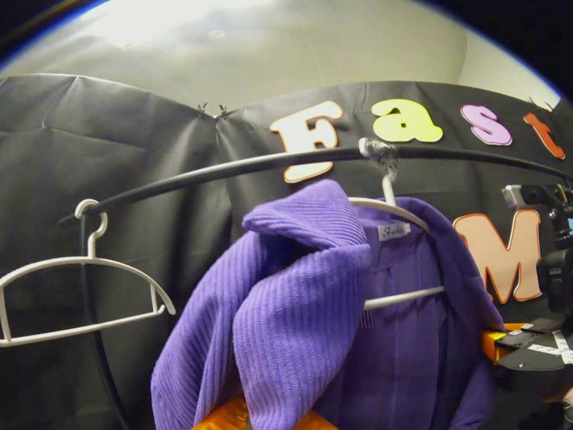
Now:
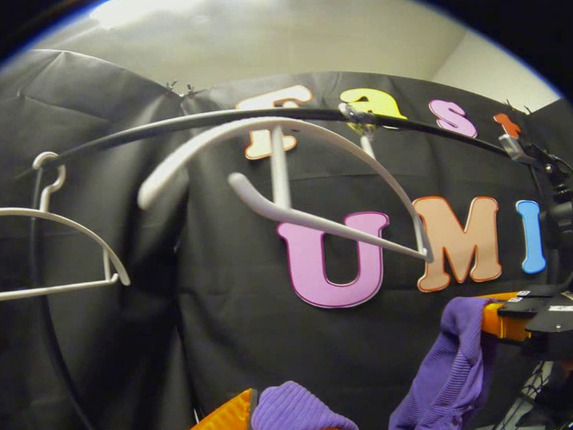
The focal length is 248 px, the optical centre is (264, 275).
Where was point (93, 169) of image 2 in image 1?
[135, 203]
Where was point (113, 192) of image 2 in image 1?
[157, 222]
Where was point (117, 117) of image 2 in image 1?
[154, 145]
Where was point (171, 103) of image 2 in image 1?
[206, 124]
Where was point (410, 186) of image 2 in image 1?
[448, 205]
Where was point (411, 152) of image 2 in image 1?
[449, 168]
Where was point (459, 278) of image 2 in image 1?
[502, 298]
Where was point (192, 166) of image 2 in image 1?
[233, 191]
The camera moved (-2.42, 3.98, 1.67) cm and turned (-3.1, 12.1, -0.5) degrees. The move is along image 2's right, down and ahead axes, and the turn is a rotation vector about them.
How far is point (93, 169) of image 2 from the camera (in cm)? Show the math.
In image 1: (135, 203)
Lens distortion: too large to triangulate
Depth ≈ 45.7 cm
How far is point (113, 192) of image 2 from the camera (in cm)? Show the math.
In image 1: (157, 222)
Lens distortion: too large to triangulate
Depth ≈ 51.4 cm
